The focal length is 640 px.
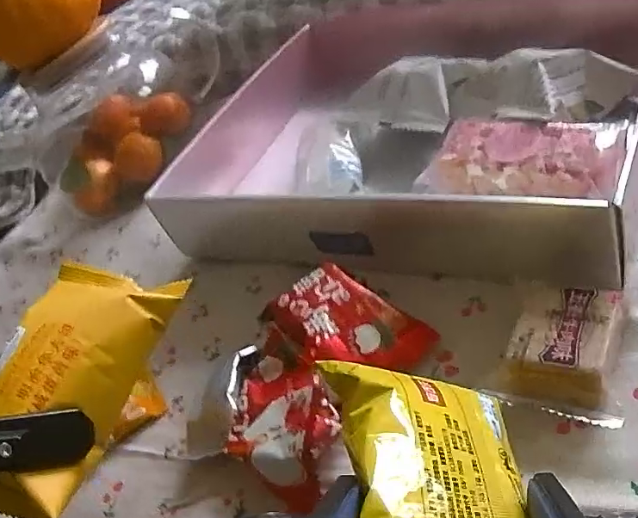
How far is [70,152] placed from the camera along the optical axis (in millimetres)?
463

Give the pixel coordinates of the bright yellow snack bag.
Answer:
(437, 473)

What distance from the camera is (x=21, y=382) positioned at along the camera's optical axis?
22.0 cm

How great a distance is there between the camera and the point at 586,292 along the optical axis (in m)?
0.213

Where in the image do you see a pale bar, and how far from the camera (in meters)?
(566, 344), 0.201 meters

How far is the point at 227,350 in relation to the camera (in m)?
0.305

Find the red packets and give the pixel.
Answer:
(308, 370)

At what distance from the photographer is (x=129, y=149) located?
460 millimetres

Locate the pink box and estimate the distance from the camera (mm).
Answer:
[411, 237], 265 mm

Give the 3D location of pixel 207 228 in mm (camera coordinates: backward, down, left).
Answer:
(-336, -17, 59)

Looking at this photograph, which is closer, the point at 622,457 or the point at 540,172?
the point at 622,457

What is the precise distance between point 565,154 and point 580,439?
0.422 ft

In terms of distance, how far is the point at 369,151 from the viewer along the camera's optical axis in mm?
344

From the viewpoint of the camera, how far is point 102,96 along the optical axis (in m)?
0.449

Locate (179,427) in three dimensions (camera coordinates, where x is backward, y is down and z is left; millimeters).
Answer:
(-283, 75, 66)

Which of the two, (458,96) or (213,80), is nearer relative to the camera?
(458,96)

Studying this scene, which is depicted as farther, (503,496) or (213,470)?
(213,470)

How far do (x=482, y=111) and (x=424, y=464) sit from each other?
231mm

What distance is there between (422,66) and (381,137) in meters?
0.045

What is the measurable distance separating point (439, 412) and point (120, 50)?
40.7cm

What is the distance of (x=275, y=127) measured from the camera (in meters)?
0.429
